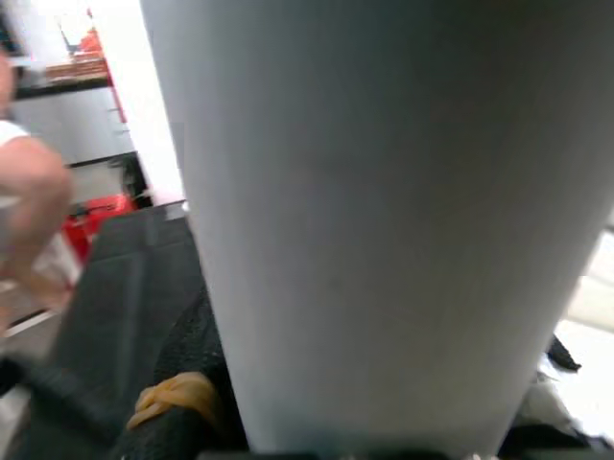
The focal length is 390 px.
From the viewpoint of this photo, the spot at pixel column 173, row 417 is 61 mm away.
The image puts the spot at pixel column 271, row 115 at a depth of 40 mm.
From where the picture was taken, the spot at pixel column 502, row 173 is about 40 mm away.
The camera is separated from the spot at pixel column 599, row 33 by 35 mm.
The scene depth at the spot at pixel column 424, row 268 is 45 mm.
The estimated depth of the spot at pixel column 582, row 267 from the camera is 54 mm.
